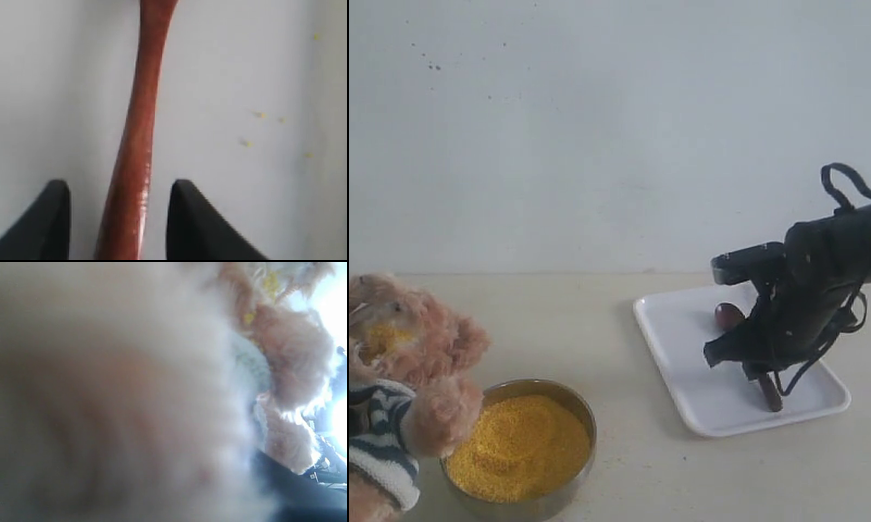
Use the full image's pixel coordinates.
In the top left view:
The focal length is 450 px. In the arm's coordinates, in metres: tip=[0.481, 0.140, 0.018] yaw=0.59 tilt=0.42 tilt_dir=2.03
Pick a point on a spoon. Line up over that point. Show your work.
Spoon: at (145, 102)
Spot straight below the gripper: (121, 212)
Gap right in the picture ≈ 0.007 m
Gap up in the picture ≈ 0.030 m
Picture right, in the arm's axes = (cos(yaw), sin(yaw)) = (cos(0.59), sin(0.59)) = (0.831, 0.556)
Picture up, in the arm's axes = (-sin(yaw), cos(yaw)) = (-0.556, 0.831)
Move = gap right × picture right + gap up × picture up = 0.007 × (0.831, 0.556) + 0.030 × (-0.556, 0.831) = (-0.011, 0.029) m
New position = tip + move = (0.481, 0.140) + (-0.011, 0.029) = (0.470, 0.169) m
Distance to move = √((-0.011)² + 0.029²) = 0.031 m
Lined up before moving (within 0.02 m)? 0.031 ≥ 0.02, so no
